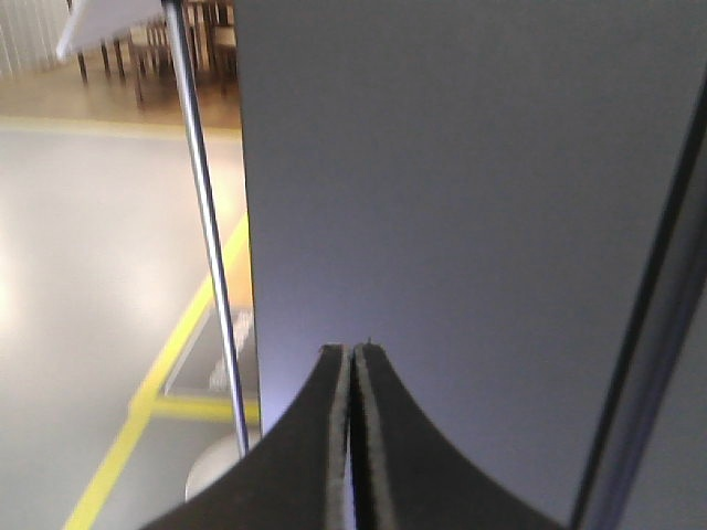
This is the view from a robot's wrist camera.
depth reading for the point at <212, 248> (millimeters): 584
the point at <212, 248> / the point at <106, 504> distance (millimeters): 932
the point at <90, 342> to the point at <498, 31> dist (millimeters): 1611
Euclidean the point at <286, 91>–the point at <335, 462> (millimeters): 445
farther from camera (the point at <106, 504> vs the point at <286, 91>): point at <106, 504>
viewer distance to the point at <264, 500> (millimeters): 63
